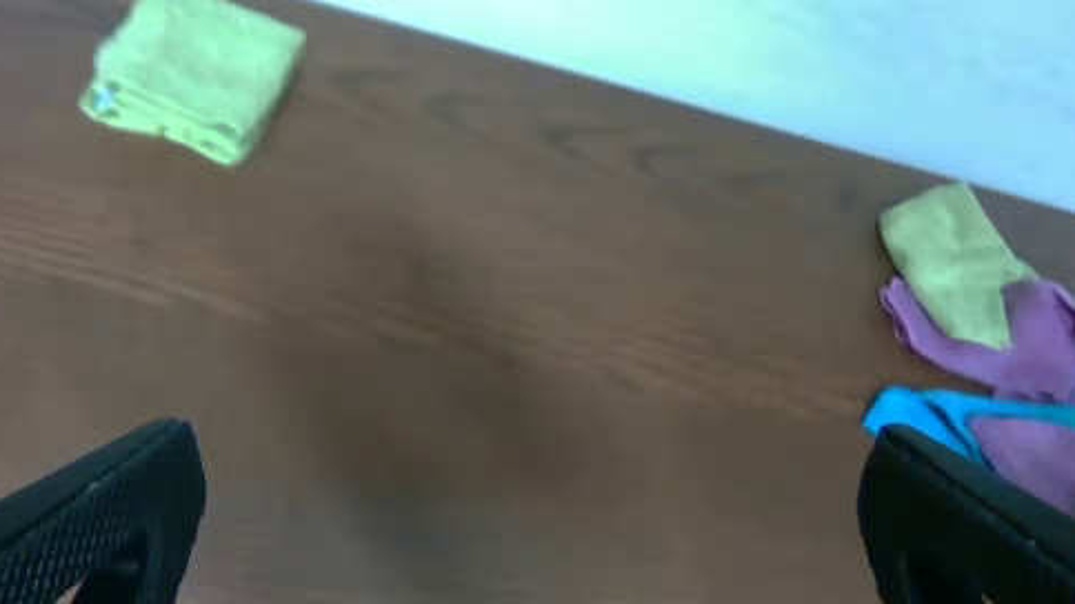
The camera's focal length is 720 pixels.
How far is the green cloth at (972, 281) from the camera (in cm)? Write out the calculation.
Physical span ≈ 15.1 cm
Edge pixels: (910, 201), (1008, 328)
Apparent span = sqrt((1008 - 910)^2 + (328 - 201)^2) = 160 px
Depth = focal length * physical span / apparent span = 720 * 15.1 / 160 = 68.0 cm
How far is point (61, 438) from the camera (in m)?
0.40
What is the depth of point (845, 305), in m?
0.68
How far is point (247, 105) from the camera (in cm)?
55.0
